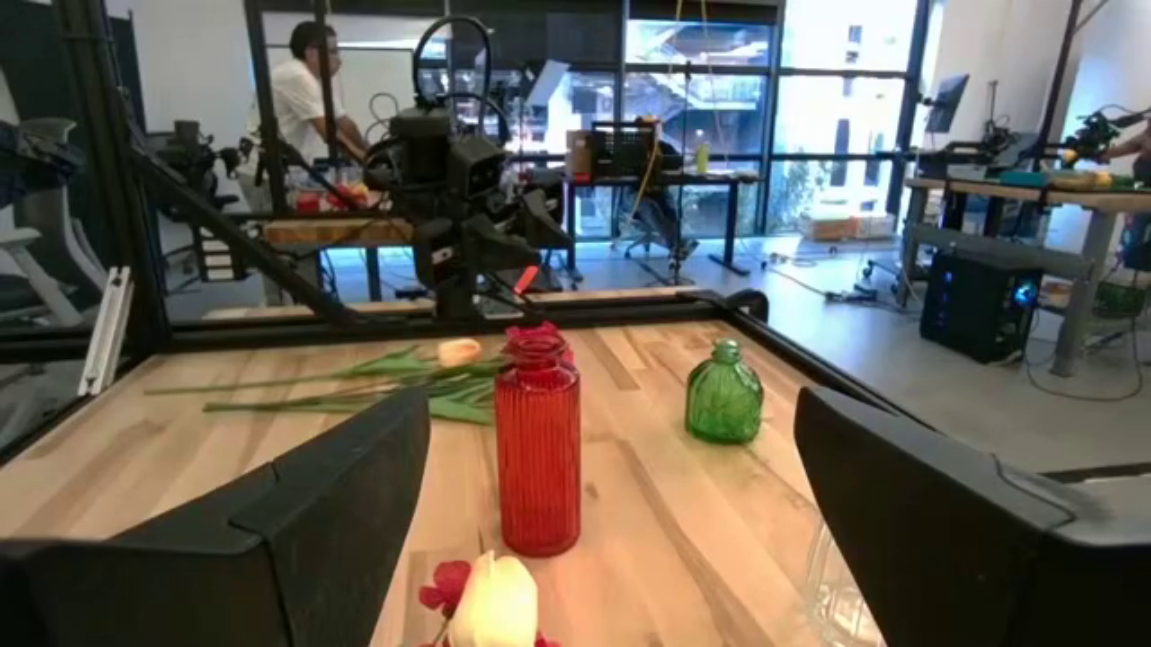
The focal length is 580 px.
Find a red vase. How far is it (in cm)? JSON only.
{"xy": [536, 385], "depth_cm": 33.9}
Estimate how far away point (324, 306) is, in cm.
71.8
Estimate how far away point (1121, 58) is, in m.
3.36
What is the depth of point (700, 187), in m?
4.59
